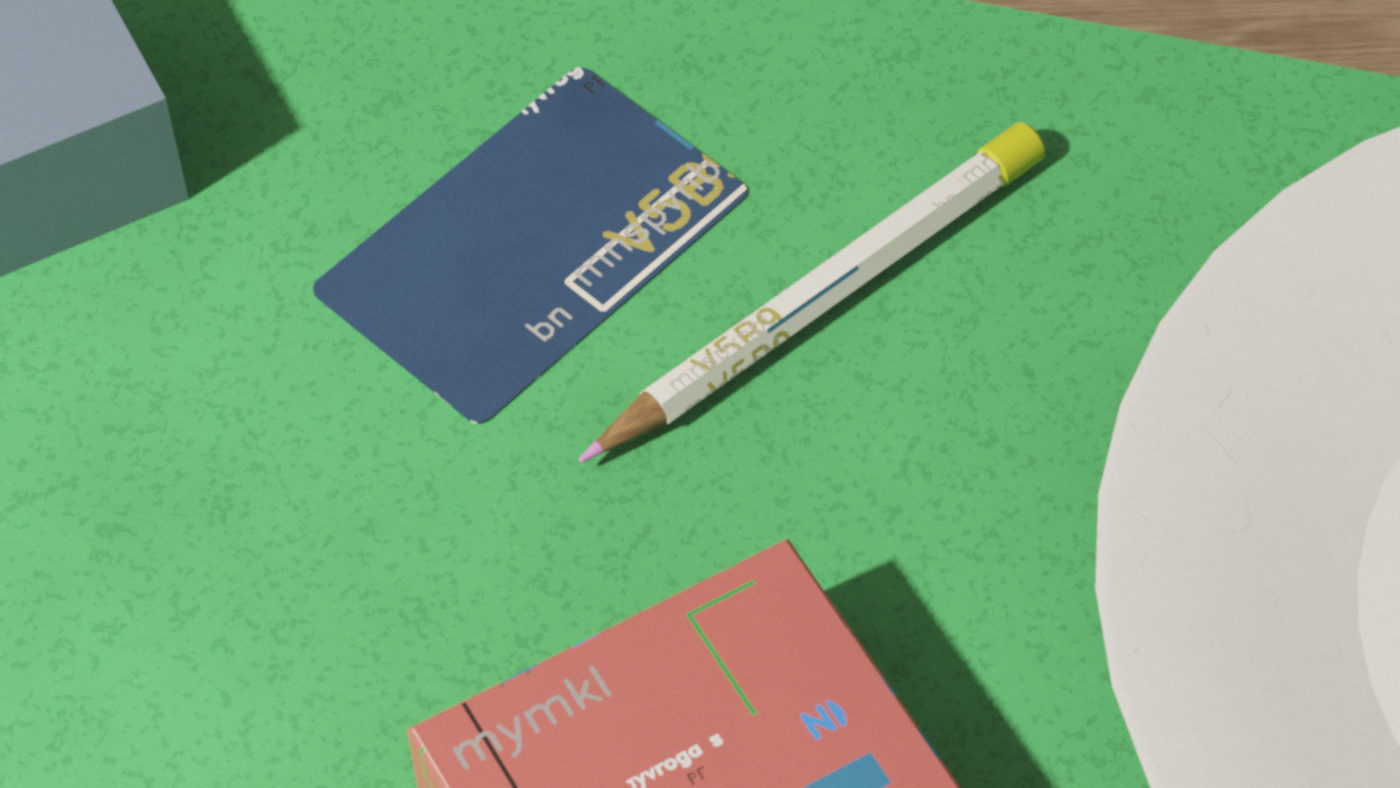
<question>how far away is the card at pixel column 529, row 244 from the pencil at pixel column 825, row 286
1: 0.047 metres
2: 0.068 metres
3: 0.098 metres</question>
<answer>2</answer>
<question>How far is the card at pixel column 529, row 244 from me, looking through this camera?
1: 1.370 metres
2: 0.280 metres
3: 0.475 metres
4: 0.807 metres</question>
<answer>4</answer>
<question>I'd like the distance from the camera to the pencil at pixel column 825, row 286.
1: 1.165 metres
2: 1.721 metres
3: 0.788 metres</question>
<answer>3</answer>
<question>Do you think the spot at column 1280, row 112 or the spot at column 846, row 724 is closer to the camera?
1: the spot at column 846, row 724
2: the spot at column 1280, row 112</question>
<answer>1</answer>
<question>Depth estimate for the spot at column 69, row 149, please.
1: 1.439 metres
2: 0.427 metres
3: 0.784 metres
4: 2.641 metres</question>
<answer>3</answer>
